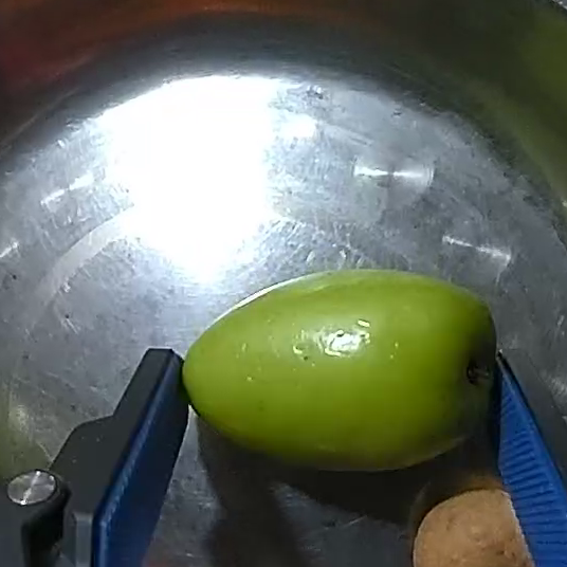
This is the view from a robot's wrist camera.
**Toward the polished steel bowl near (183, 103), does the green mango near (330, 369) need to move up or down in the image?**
up

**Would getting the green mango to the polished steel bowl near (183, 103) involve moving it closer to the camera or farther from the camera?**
farther

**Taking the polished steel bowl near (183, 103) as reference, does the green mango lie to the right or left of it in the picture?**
right

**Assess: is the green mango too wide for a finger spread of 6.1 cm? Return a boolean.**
false

